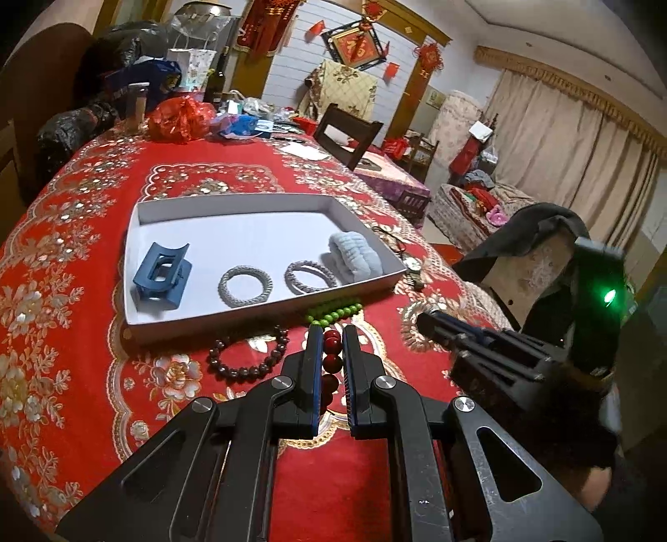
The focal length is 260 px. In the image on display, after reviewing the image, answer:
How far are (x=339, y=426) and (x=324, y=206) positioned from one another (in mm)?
374

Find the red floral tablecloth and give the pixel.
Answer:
(74, 234)

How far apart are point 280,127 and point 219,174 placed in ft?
2.039

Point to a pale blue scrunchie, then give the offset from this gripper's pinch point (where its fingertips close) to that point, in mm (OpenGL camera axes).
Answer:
(354, 259), offset (33, 54, -200)

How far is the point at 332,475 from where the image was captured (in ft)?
0.524

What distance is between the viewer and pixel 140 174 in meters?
0.393

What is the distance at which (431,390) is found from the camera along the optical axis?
0.821 ft

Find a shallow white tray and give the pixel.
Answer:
(266, 200)

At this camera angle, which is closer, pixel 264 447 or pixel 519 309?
pixel 264 447

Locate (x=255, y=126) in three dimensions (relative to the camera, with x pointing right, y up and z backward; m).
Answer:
(-0.242, 0.483, -0.719)

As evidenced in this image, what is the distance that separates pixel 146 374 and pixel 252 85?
287.8 cm

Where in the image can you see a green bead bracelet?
(336, 313)

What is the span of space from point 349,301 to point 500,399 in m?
0.221

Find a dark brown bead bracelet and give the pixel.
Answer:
[245,355]

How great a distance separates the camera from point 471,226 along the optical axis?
235.2 cm

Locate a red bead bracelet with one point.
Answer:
[332, 361]

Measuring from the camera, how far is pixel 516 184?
2501 millimetres

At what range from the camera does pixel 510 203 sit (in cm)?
247.2

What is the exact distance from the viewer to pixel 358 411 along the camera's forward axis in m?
0.071

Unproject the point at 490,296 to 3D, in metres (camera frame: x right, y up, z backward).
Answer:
(0.749, -0.103, -1.032)

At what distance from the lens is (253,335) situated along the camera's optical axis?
23.9 cm

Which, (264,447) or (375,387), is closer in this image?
(264,447)

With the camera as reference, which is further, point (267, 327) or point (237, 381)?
point (267, 327)
